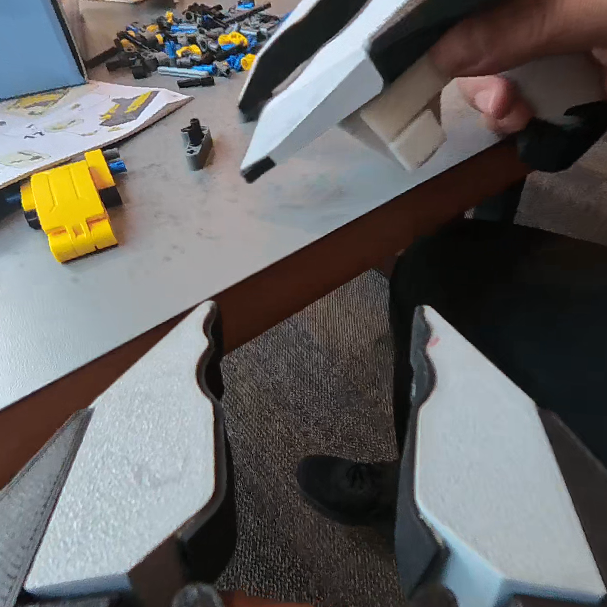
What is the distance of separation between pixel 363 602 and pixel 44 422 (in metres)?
0.682

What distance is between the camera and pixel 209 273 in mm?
177

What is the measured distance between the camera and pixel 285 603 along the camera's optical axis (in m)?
0.093

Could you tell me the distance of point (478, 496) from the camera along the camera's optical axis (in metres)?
0.070

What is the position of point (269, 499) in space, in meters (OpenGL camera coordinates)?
(-0.059, -0.353, -0.785)

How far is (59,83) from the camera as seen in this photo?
1.058 feet

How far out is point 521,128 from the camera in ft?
0.691

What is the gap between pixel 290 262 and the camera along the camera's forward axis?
183 millimetres

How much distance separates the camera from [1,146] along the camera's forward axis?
9.92 inches

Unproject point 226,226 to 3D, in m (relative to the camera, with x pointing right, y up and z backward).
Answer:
(-0.032, 0.031, -0.198)

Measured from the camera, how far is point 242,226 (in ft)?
0.647

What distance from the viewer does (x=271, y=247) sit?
18.5 cm

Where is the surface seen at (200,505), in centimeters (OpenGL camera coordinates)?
(-1.6, -3.2, -7.0)
